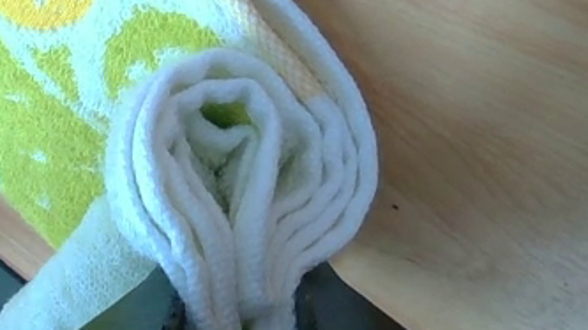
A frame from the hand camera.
**Question:** How far to go forward till I'm level with the towel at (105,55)?
**Answer:** 1.8cm

**Question:** Which side of the fingers is the towel on, and how far over?
**Answer:** 2.7cm left

